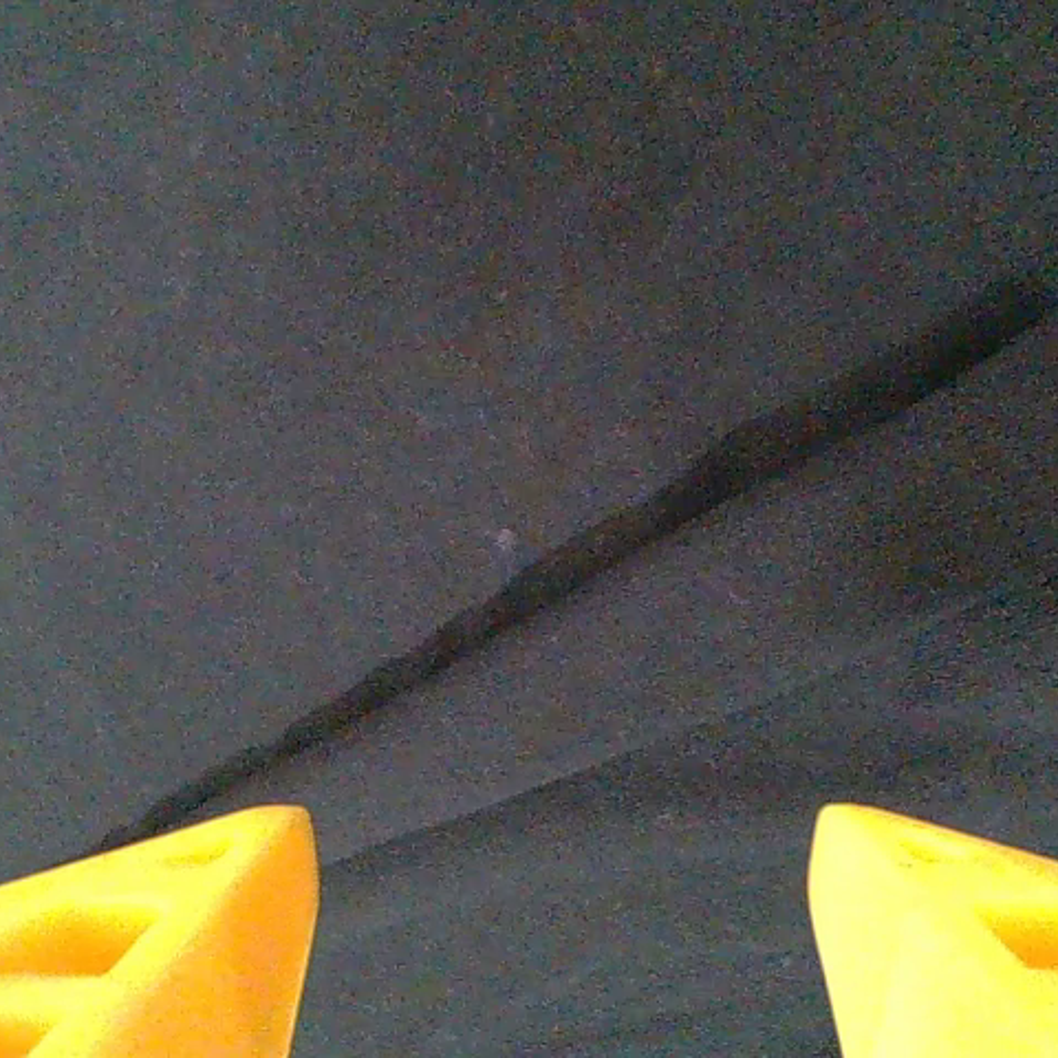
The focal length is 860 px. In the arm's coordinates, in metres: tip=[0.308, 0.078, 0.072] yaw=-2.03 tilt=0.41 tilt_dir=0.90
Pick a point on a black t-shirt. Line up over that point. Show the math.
Black t-shirt: at (400, 331)
Where the gripper would land: (697, 617)
Gap right in the image ≈ -0.052 m
Gap up in the image ≈ 0.045 m
Image right, in the arm's axes = (cos(yaw), sin(yaw)) = (cos(-2.03), sin(-2.03)) = (-0.443, -0.896)
Image up, in the arm's axes = (-sin(yaw), cos(yaw)) = (0.896, -0.443)
Move = gap right × image right + gap up × image up = -0.052 × (-0.443, -0.896) + 0.045 × (0.896, -0.443) = (0.063, 0.027) m
New position = tip + move = (0.308, 0.078) + (0.063, 0.027) = (0.371, 0.105) m
Length of the move = √(0.063² + 0.027²) = 0.069 m
Lined up to begin with (within 0.02 m)? 0.069 ≥ 0.02, so no
